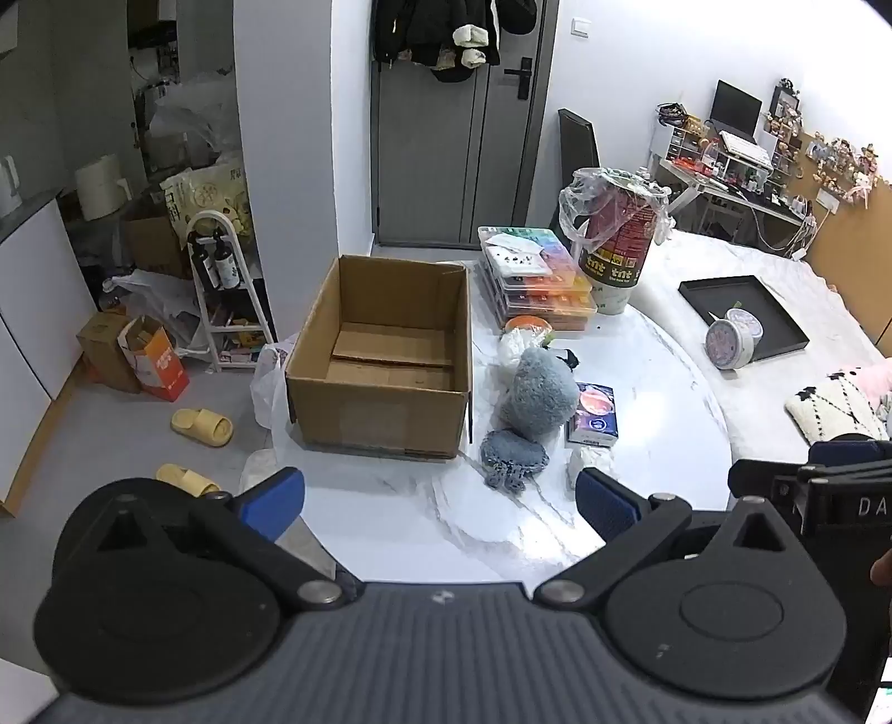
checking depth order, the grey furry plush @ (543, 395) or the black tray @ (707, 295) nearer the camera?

The grey furry plush.

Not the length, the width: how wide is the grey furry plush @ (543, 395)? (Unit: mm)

66 mm.

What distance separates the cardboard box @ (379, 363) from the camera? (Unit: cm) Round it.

48 cm.

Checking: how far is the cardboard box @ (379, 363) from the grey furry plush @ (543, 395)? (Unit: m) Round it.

0.20 m.

